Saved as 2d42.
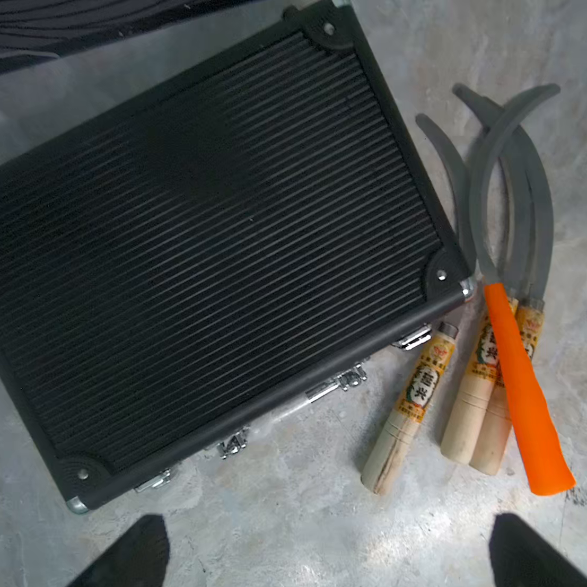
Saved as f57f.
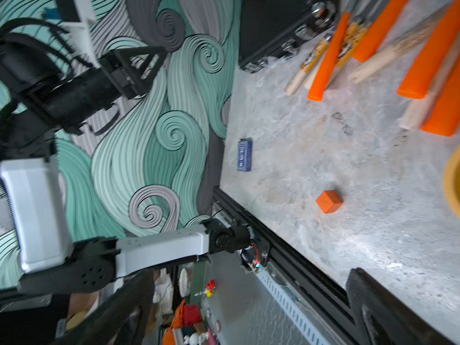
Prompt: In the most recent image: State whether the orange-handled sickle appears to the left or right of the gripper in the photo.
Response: right

